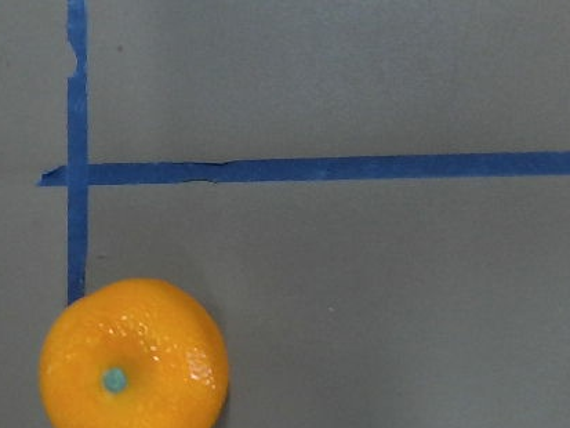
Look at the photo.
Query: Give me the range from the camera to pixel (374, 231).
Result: Roughly 0.279m.
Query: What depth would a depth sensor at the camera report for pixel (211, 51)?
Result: Roughly 0.289m.
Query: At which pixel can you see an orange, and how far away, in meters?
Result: (134, 374), 0.230m
